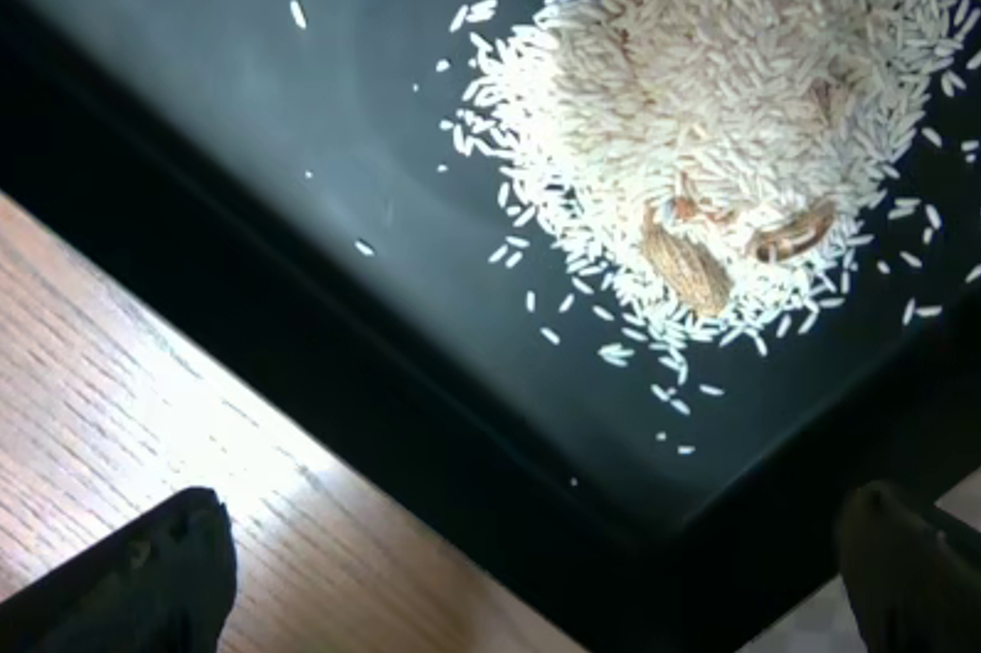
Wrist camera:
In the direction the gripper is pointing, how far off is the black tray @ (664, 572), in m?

0.092

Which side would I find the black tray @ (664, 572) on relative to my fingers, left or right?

right

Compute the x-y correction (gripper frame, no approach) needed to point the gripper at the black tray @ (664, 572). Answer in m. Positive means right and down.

[0.038, 0.112]

